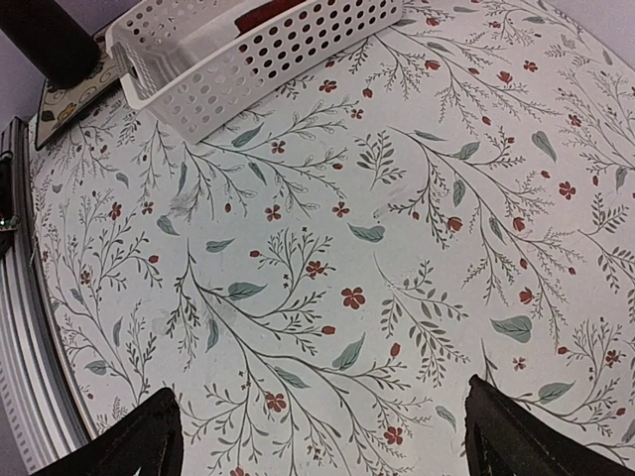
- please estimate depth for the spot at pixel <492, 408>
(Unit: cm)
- Approx. 7.6 cm
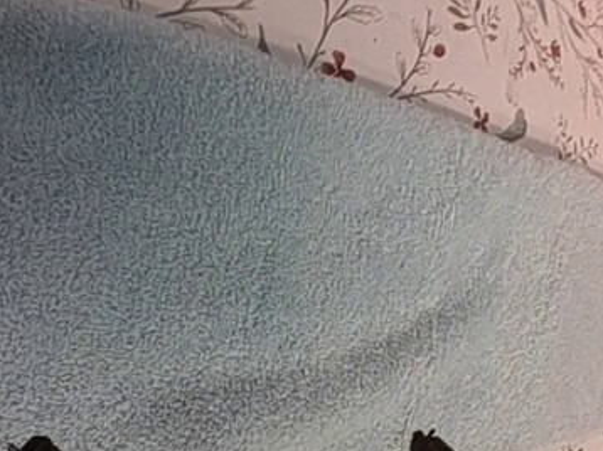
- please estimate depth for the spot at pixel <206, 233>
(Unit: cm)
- Approx. 16.4 cm
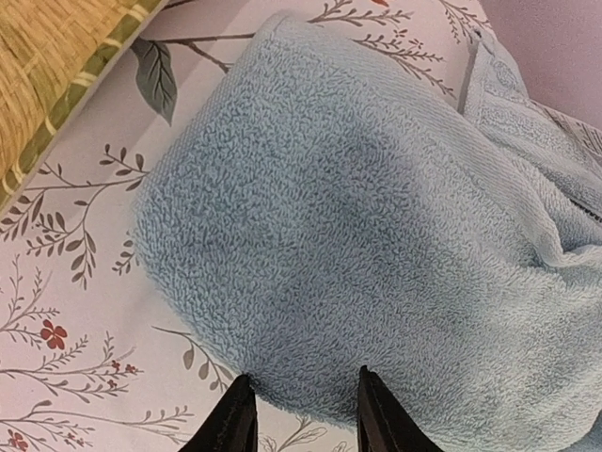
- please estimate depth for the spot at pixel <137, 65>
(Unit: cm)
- Approx. 10.1 cm
